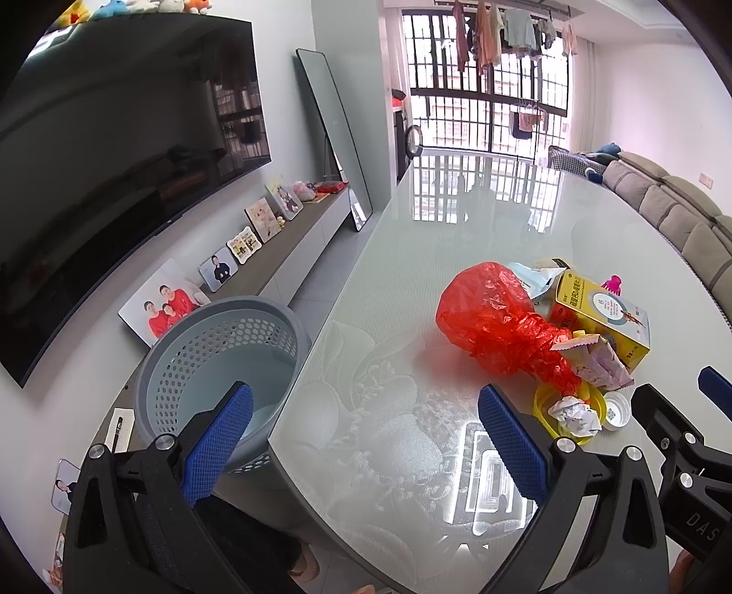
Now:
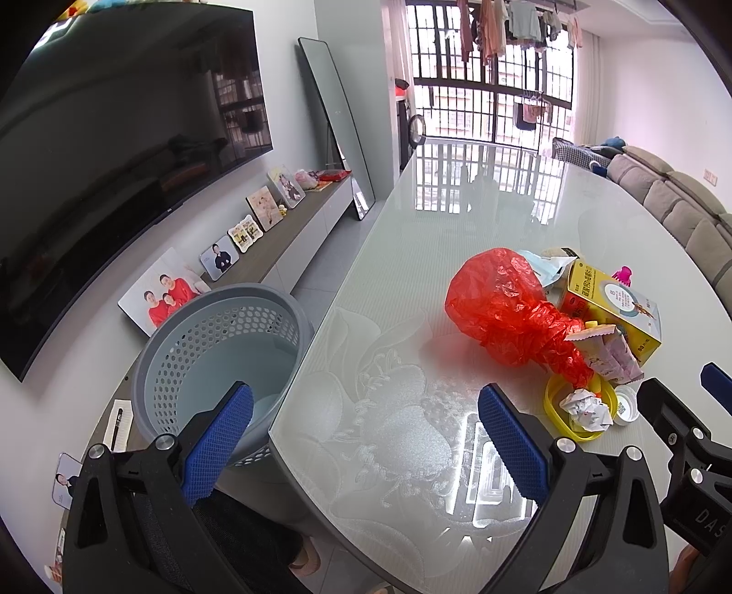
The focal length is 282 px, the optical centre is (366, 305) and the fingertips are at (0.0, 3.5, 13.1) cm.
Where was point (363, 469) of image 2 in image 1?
[359, 474]
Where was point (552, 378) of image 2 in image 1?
[541, 386]
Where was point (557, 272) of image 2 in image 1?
[547, 283]
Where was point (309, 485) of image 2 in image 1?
[307, 489]
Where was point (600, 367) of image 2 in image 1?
[588, 375]
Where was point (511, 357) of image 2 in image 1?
[500, 367]
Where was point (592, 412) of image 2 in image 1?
[579, 418]
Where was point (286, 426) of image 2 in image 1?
[284, 433]
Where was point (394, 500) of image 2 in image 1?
[387, 503]
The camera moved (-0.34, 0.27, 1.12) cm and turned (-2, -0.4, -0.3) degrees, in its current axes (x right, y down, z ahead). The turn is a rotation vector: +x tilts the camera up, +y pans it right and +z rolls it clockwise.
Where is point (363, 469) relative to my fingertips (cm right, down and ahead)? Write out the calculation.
Same point in image 1: (359, 474)
Lens distortion: too large to triangulate
Depth ≈ 17.8 cm
Right of the camera ≈ -0.2 cm
Down from the camera ≈ 11.8 cm
Offset = (right, down, depth) − fingertips = (-0.2, 11.8, 17.8) − (0.0, 3.5, 13.1) = (-0.2, 8.3, 4.7) cm
Would closing now pinch that exact spot? no
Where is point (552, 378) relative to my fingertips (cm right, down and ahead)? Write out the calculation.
Same point in image 1: (541, 386)
Lens distortion: too large to triangulate
Depth ≈ 19.2 cm
Right of the camera ≈ 15.5 cm
Down from the camera ≈ 6.1 cm
Offset = (right, down, depth) − fingertips = (15.5, 6.1, 19.2) − (0.0, 3.5, 13.1) = (15.5, 2.6, 6.1) cm
Would closing now pinch that exact spot? no
